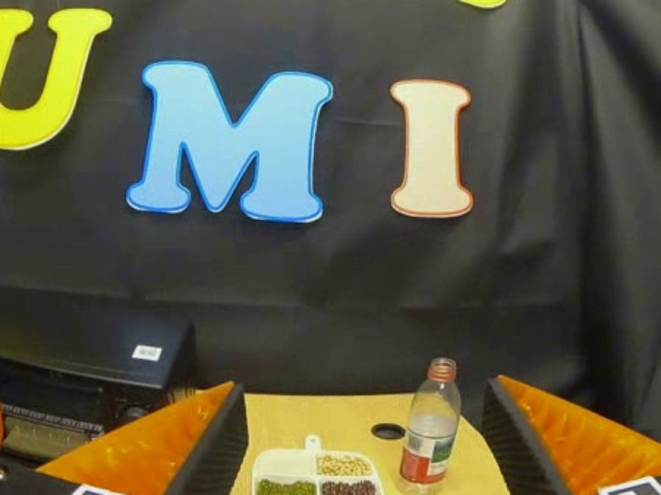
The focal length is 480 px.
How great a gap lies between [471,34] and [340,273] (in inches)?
23.86

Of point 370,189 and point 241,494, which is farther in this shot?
point 370,189

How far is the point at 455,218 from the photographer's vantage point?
841mm

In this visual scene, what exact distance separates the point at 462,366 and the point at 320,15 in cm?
79.5

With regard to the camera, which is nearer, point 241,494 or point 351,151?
point 241,494

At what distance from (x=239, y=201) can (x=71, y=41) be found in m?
0.471

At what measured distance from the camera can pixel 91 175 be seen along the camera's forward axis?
725mm

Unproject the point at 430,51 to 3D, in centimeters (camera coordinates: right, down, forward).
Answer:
(19.2, -42.6, 82.3)

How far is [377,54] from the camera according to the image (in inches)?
31.58

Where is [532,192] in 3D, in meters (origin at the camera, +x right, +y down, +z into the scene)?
(0.395, -0.115, 0.856)

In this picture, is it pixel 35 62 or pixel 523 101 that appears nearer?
pixel 35 62

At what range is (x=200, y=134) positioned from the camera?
0.748 m

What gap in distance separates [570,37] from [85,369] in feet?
3.714

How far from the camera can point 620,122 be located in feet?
2.522

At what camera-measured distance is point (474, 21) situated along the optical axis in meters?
0.845

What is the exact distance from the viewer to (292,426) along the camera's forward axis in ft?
2.148

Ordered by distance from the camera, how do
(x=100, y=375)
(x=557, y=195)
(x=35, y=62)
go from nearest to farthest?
(x=100, y=375) → (x=35, y=62) → (x=557, y=195)

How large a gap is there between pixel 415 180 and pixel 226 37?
451mm

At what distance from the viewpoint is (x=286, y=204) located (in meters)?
0.781

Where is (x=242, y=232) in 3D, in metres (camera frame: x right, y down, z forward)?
(-0.146, -0.027, 0.774)

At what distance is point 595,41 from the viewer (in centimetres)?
82.6

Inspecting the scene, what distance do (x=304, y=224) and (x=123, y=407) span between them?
0.471 m

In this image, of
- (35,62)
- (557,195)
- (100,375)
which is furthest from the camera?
(557,195)
